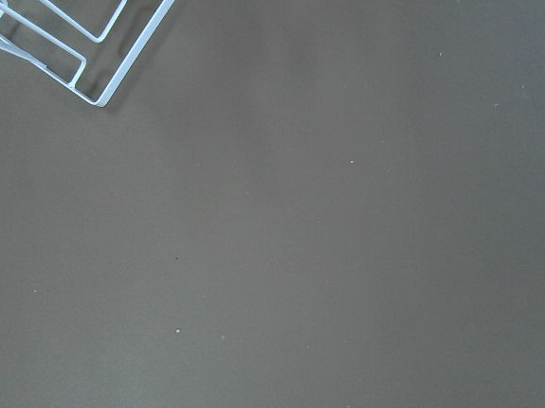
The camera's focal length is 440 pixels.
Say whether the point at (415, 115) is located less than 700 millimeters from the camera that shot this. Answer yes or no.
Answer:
yes
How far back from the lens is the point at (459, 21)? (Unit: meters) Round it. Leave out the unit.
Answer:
0.35
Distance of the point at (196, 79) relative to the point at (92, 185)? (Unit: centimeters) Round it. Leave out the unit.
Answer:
12
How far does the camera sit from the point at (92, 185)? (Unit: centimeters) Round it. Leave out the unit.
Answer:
37
